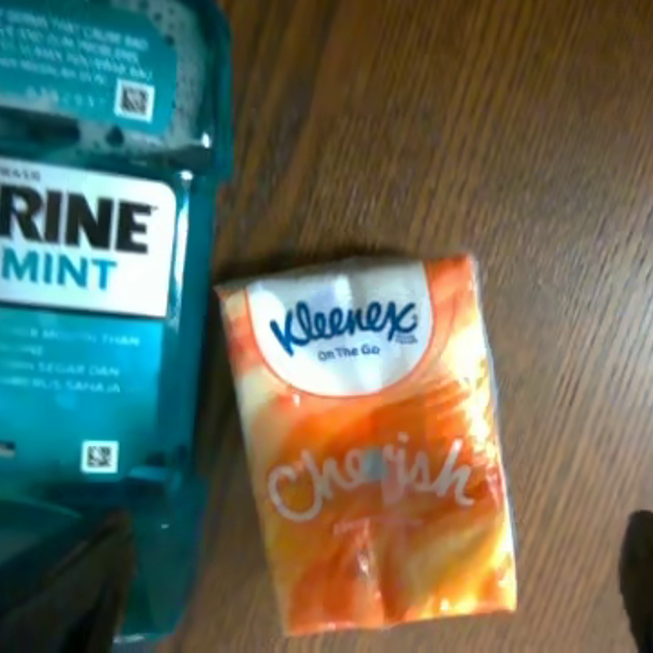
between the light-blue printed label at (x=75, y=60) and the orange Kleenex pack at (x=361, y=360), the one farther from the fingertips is the light-blue printed label.
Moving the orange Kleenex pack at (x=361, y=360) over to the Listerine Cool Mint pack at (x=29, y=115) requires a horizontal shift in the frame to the left.
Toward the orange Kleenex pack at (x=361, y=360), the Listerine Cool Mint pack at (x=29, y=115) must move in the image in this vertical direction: down.
